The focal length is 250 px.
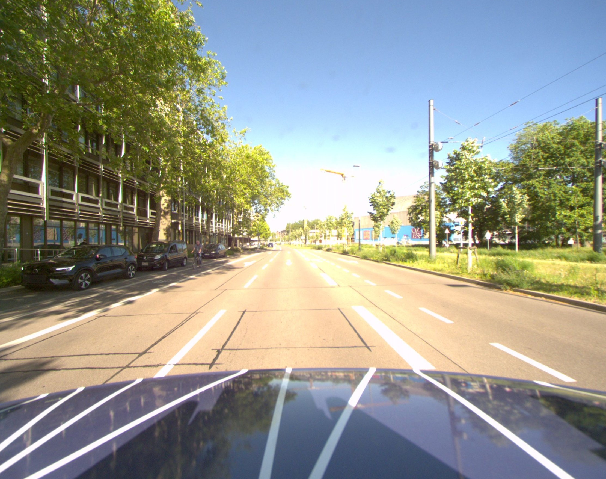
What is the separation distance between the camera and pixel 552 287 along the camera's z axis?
26.0 feet

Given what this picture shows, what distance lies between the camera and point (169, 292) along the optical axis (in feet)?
28.3

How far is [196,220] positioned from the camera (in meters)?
35.9

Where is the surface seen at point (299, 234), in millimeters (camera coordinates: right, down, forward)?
(-1348, -1363, 77920)

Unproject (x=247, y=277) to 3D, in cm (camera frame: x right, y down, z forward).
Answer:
(-269, 183, 1169)

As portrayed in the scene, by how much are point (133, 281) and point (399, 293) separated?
37.4 feet

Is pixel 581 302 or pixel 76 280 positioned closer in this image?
pixel 581 302

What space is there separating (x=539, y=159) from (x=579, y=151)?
3638 millimetres

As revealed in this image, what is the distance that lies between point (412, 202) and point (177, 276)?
54778 mm

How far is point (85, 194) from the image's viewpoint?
21.5 m

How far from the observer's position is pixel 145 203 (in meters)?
29.1

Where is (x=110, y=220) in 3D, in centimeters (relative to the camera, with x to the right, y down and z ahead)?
(-1737, -173, 2139)

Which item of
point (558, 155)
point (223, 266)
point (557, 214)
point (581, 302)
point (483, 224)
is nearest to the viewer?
point (581, 302)

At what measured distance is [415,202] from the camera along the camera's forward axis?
56.8 metres

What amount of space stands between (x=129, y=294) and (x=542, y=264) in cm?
1910

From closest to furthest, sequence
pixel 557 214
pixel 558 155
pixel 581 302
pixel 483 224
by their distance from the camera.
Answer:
pixel 581 302
pixel 557 214
pixel 558 155
pixel 483 224

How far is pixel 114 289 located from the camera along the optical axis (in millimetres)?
9468

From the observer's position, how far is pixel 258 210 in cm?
3868

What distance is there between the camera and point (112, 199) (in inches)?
1038

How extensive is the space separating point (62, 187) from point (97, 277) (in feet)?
47.4

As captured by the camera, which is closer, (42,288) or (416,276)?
(42,288)

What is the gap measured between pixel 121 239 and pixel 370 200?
2979cm
